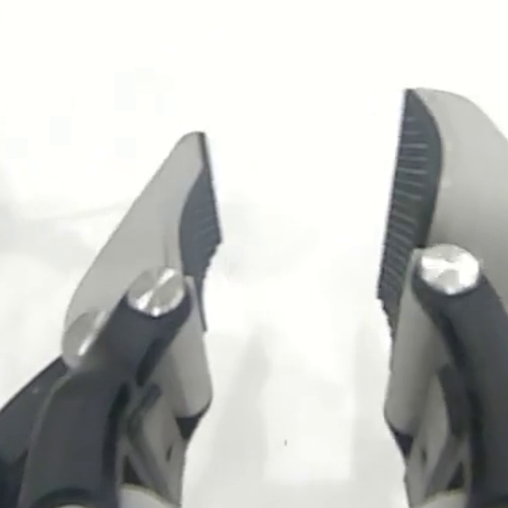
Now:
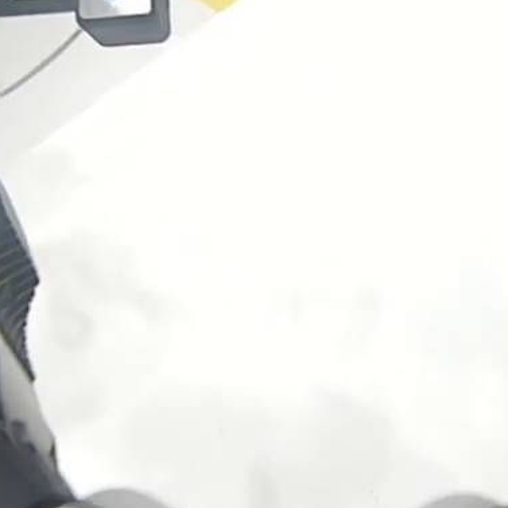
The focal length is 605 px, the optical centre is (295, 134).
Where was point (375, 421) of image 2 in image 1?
[291, 366]
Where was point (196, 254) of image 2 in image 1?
[81, 167]
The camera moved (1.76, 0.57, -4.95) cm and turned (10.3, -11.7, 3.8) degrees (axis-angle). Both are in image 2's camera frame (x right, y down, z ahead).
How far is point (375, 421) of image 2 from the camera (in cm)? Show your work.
In image 1: (291, 366)
Lens distortion: small
With the camera's turn undone = (291, 366) rotated by (-10.3, 11.7, -3.8) degrees = (443, 505)
Disparity in y = 505 - 421 = 84 px
Pixels from centre = 505 - 134 = 371 px
Depth = (focal length * move down - pixels from centre * move ahead) / disparity = (605 * 0.57 - 371 * (-4.95)) / 84 = (344.85 - (-1836.45)) / 84 = 2181.3 / 84 = 26.0 cm
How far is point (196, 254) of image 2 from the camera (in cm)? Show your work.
In image 1: (81, 167)
Lens distortion: small
With the camera's turn undone = (81, 167) rotated by (-10.3, 11.7, -3.8) degrees = (215, 284)
Disparity in y = 284 - 254 = 30 px
Pixels from centre = 284 - 134 = 150 px
Depth = (focal length * move down - pixels from centre * move ahead) / disparity = (605 * 0.57 - 150 * (-4.95)) / 30 = (344.85 - (-742.5)) / 30 = 1087.35 / 30 = 36.2 cm
